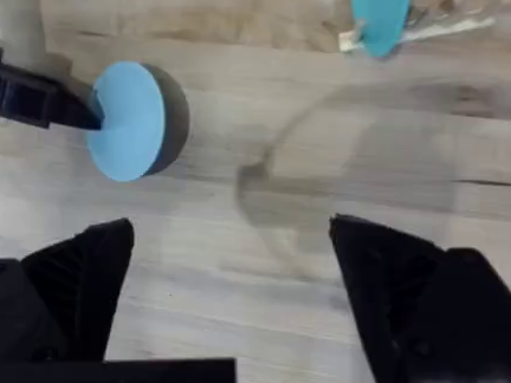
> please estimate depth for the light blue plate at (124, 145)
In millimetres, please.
414
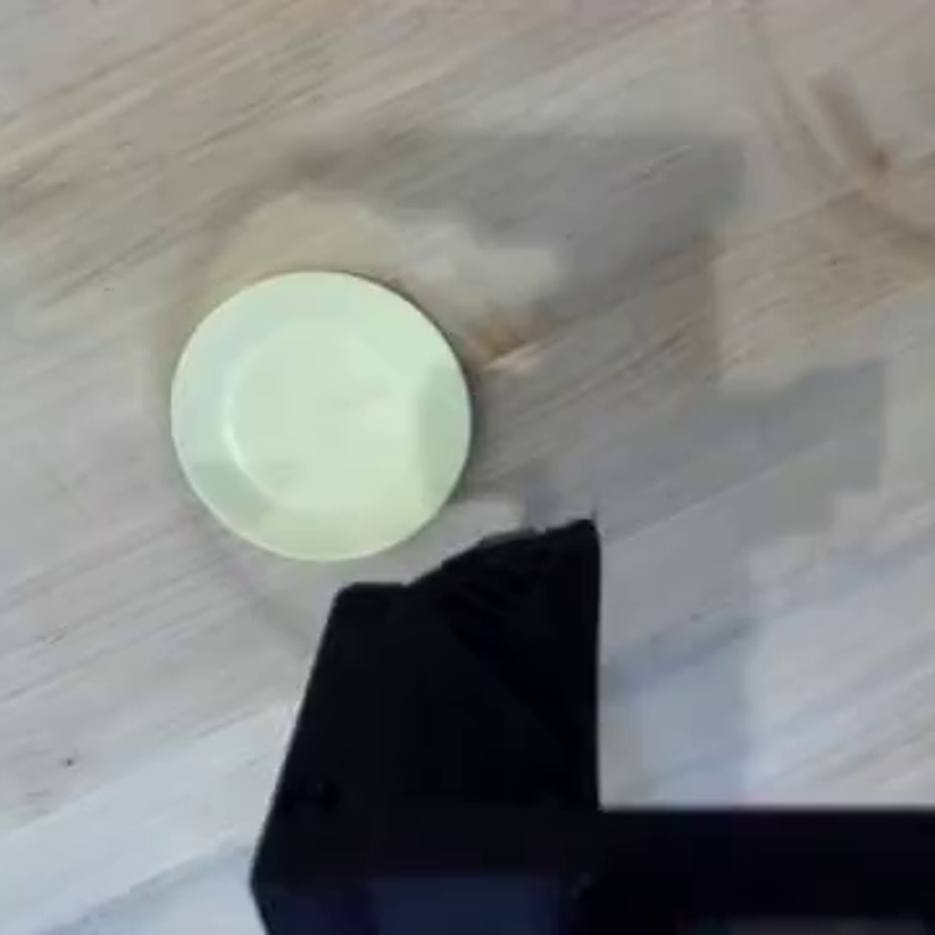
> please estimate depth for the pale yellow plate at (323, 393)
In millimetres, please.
375
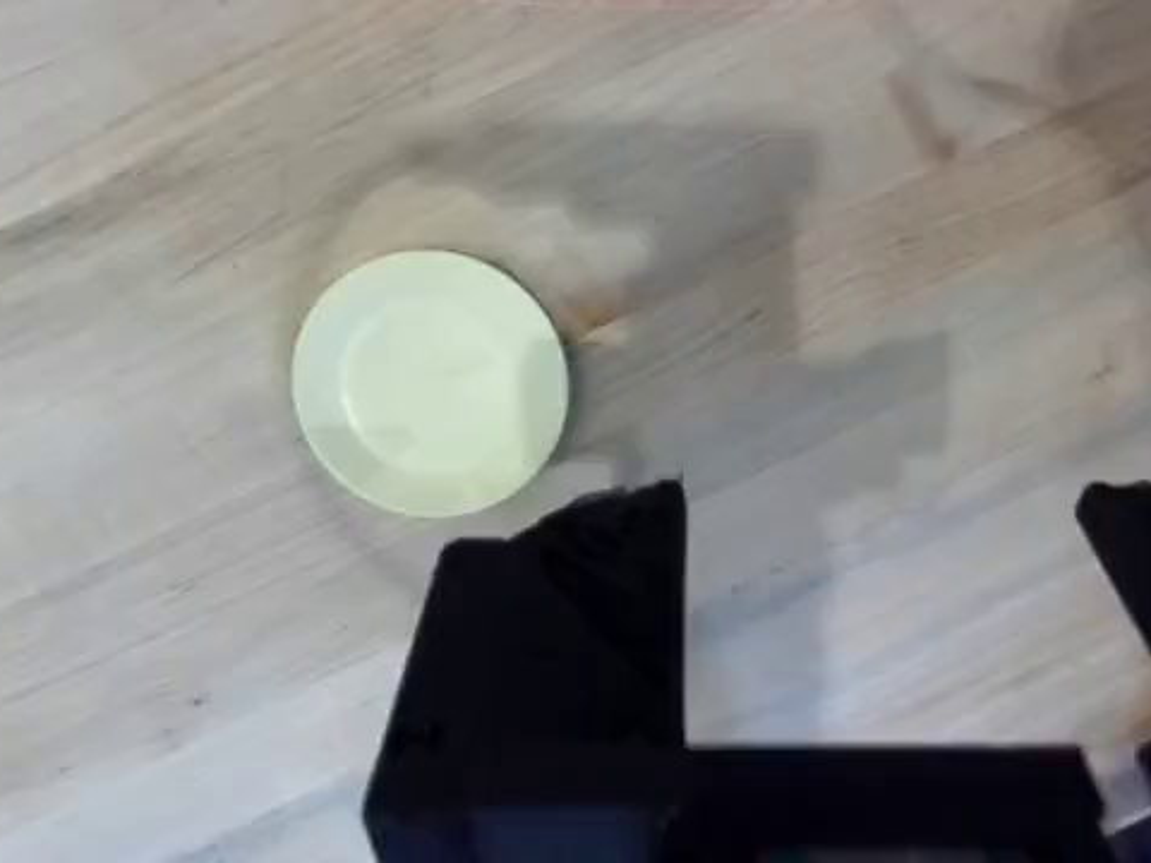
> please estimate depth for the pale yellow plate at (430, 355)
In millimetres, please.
374
